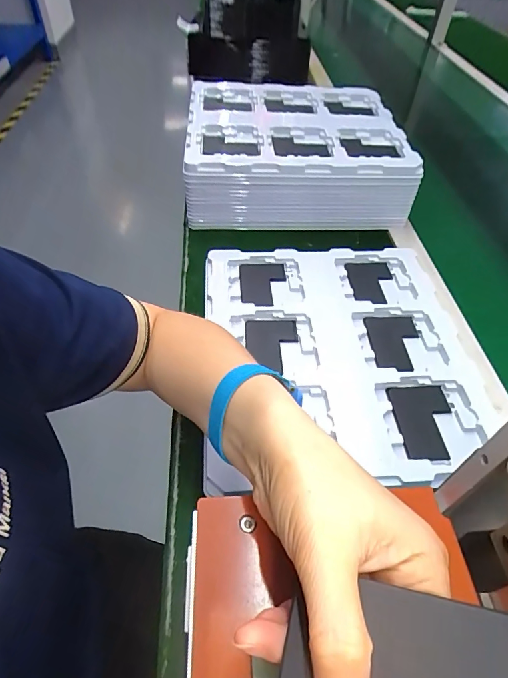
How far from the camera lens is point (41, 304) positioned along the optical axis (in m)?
0.26

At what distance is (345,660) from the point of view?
0.413 feet

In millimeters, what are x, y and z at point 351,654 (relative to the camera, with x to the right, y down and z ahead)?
(30, 97, 126)

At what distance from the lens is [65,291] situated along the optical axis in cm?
28.2

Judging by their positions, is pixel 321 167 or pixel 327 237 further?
pixel 327 237

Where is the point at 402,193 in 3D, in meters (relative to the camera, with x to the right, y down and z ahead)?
(0.202, -0.198, 0.558)

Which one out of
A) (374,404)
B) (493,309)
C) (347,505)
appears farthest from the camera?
(493,309)

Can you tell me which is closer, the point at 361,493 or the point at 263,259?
the point at 361,493

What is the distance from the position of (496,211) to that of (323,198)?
846 millimetres

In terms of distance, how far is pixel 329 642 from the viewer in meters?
0.13

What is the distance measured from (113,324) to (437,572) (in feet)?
0.83

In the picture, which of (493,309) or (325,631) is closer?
(325,631)

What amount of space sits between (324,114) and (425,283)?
12.93 inches

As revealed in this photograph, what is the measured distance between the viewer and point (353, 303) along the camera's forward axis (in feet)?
1.59

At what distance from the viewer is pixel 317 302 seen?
1.600 feet

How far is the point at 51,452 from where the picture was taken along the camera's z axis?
0.29m

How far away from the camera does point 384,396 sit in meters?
0.41

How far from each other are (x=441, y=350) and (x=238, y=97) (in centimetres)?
53.7

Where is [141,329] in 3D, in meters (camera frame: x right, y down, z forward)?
(-0.092, -0.007, 0.332)

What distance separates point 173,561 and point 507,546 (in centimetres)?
22.5

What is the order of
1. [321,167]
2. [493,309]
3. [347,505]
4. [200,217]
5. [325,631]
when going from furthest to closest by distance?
[493,309]
[200,217]
[321,167]
[347,505]
[325,631]

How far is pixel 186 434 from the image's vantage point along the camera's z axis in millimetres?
376

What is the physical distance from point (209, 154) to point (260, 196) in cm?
8.6
